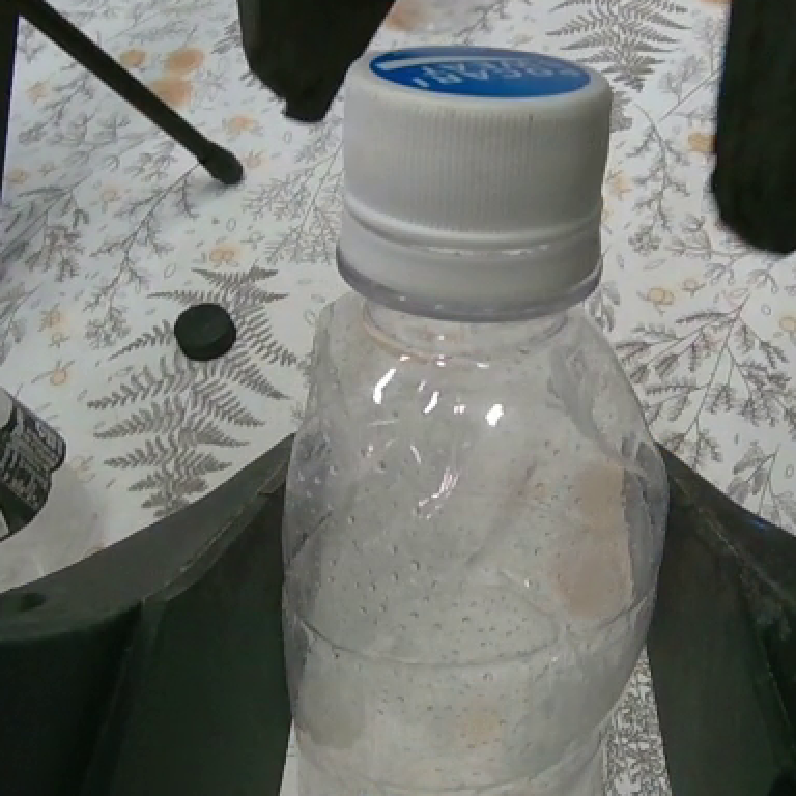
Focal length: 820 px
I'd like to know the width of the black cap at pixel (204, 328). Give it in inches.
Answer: 1.1
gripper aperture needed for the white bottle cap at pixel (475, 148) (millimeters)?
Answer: 28
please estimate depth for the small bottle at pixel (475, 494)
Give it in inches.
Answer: 3.8
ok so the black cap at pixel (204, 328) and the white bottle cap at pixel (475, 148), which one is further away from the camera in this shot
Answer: black cap
